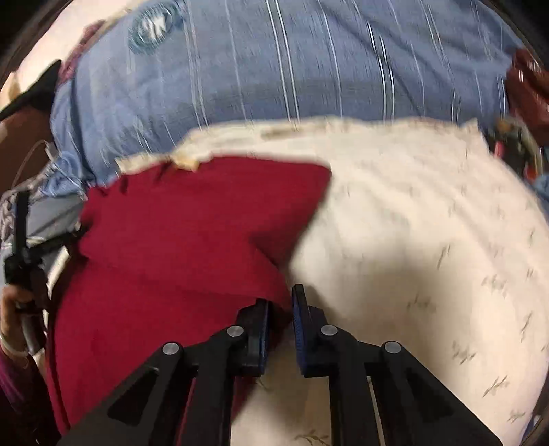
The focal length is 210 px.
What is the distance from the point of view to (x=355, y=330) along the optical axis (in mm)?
109

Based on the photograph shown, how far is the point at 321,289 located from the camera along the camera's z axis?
0.438 feet

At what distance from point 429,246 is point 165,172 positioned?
1.145 feet

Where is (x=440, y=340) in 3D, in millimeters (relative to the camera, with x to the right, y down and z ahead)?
(102, 67, 89)

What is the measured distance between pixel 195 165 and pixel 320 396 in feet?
0.994

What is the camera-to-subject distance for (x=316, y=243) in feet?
0.516

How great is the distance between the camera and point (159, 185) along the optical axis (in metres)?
0.266

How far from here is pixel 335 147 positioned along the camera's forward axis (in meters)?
0.247

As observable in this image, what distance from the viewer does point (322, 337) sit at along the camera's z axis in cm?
7.2

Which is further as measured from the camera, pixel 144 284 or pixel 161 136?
pixel 161 136

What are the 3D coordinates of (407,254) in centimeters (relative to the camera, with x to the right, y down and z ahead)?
(9.6, 1.6, 13.3)

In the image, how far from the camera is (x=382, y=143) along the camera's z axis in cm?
23.4

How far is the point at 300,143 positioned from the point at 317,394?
0.912 ft

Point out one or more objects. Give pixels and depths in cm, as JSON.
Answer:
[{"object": "red garment", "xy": [188, 219], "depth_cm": 18.2}, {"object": "blue plaid pillow", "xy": [274, 69], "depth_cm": 25.9}, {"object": "cream pillow", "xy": [428, 223], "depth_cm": 14.4}]

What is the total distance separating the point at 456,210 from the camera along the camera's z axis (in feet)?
0.471

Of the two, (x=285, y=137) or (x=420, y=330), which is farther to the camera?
(x=285, y=137)

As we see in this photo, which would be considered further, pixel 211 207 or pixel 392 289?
pixel 211 207

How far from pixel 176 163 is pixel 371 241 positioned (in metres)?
0.304
